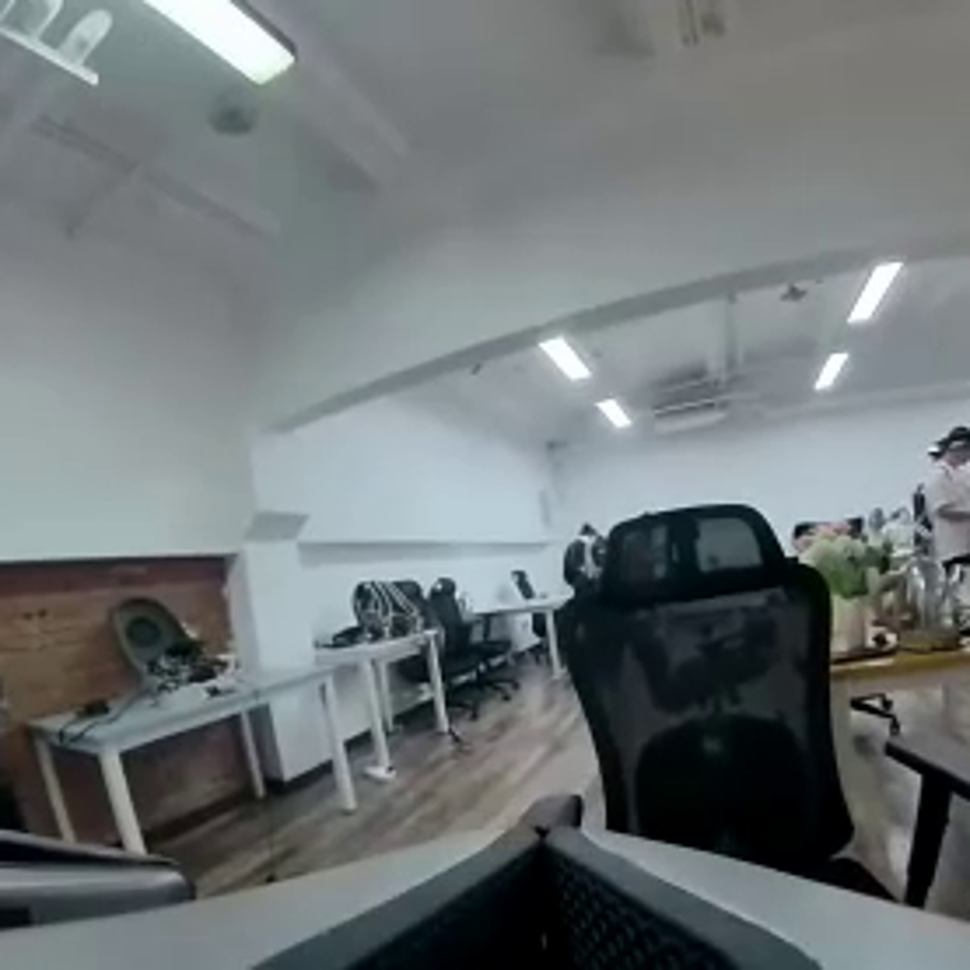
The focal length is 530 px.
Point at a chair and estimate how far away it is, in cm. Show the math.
Location: (705, 674)
Edges: (586, 724), (832, 687)
Apparent size = √((832 - 586)² + (724 - 687)²) = 249 px
True size ≈ 47.1 cm
Depth = focal length · true size / apparent size = 530 · 47.1 / 249 = 100.3 cm
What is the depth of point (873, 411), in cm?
538.9
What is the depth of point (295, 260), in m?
2.703
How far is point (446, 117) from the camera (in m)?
2.191
